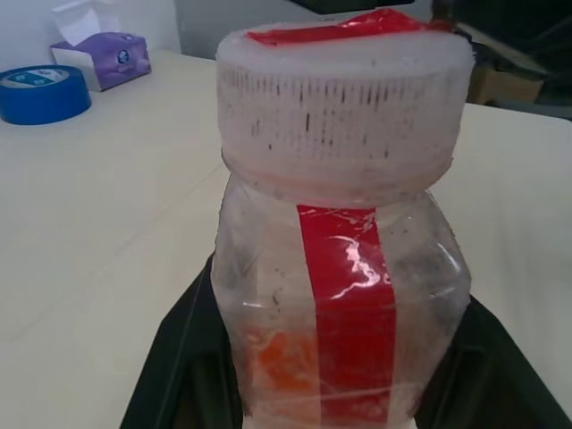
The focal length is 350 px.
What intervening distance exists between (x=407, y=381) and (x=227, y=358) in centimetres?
3.1

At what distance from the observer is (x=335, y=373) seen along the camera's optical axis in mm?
59

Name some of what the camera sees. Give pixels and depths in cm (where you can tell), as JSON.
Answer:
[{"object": "blue tape roll", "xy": [40, 91], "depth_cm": 48.0}, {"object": "bottle", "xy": [344, 269]}]

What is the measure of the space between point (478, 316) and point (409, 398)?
19mm

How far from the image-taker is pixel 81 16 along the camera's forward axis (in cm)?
59.7

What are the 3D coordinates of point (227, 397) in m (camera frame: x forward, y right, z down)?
(0.063, -0.011, 0.033)

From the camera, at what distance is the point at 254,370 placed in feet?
0.202

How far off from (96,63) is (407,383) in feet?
2.252

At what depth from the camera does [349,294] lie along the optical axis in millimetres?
54

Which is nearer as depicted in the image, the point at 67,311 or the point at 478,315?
the point at 478,315

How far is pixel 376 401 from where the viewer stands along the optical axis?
62mm

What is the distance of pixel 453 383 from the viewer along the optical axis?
0.061 meters

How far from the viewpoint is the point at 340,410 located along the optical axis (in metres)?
0.063

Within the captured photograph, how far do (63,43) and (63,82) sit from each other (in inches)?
6.49

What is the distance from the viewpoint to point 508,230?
321 millimetres

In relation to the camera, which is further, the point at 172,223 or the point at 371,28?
the point at 172,223

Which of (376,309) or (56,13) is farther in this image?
(56,13)

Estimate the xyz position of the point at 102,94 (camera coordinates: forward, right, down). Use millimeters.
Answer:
(588, -315, -205)
